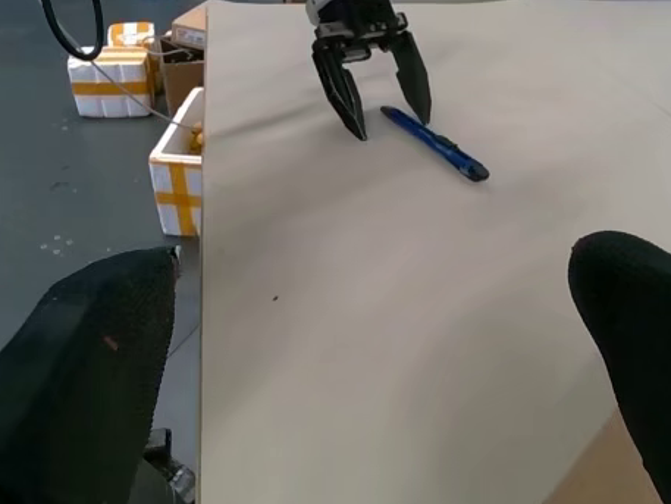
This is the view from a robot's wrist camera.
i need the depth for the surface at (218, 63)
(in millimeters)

568 millimeters

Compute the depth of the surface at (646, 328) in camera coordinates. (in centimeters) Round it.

8 centimeters

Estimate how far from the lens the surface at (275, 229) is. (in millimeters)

363 millimeters

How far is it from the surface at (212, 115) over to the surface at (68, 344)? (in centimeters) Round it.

44 centimeters

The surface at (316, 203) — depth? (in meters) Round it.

0.38 meters

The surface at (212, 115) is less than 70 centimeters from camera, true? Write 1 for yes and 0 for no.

1

